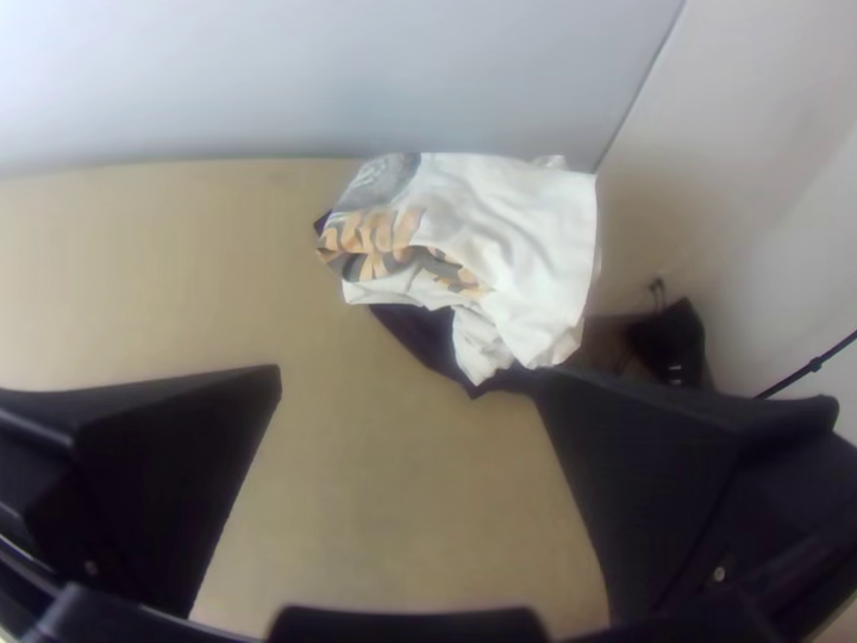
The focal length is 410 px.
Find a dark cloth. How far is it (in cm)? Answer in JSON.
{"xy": [427, 339], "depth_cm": 41.1}
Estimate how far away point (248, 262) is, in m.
0.436
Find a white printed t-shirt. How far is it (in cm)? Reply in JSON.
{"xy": [517, 228], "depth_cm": 34.5}
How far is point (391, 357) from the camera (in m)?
0.404
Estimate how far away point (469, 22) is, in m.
0.512
